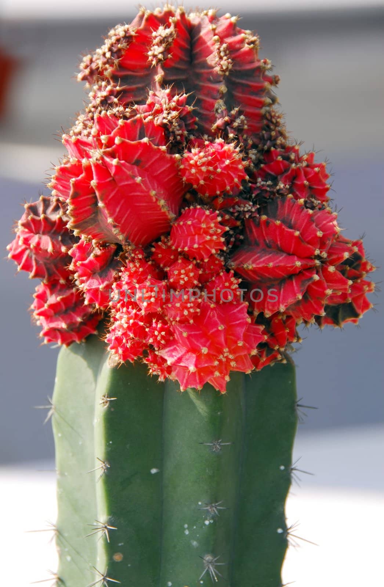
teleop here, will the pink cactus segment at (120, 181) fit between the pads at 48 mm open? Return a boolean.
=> True
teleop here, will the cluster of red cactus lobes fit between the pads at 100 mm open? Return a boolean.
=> True
